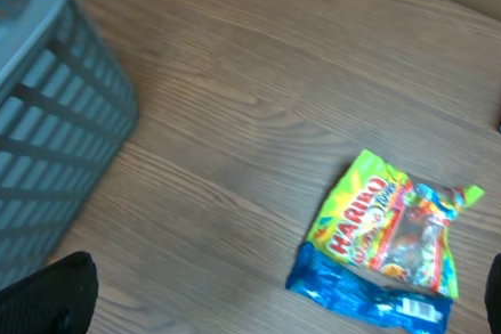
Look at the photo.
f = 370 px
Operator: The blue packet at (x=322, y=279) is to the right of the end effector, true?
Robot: yes
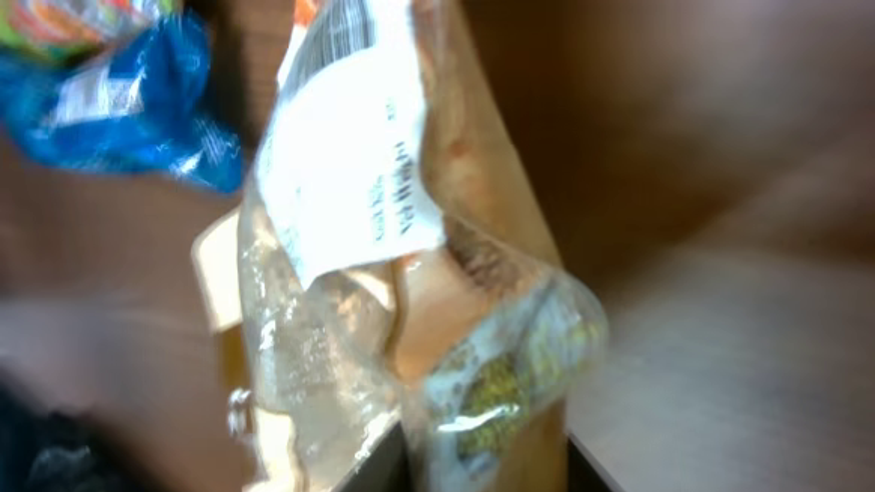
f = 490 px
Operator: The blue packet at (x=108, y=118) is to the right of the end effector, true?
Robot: no
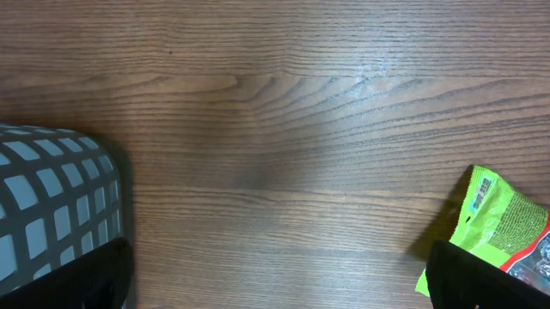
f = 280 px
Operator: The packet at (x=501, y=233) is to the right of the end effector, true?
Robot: yes
